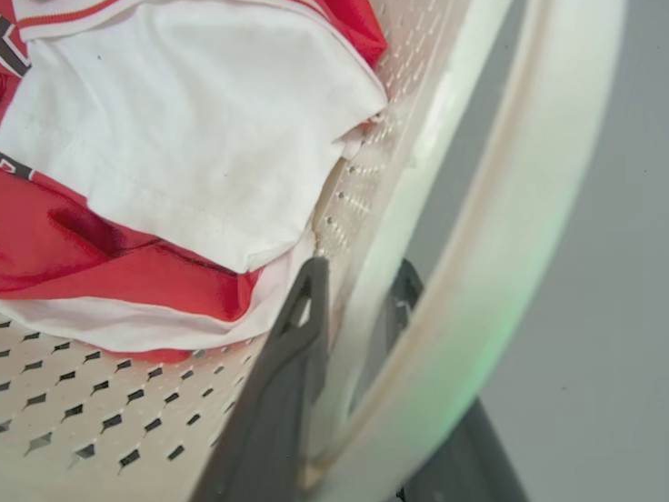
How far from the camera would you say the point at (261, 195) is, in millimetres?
approximately 203 millimetres
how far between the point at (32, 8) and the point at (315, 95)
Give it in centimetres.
approximately 12.6 centimetres
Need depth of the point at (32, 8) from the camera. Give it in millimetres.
approximately 189 millimetres
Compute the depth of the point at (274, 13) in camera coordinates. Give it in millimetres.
approximately 185 millimetres
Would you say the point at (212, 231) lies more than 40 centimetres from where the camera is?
no
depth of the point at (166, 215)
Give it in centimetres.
approximately 19.7 centimetres
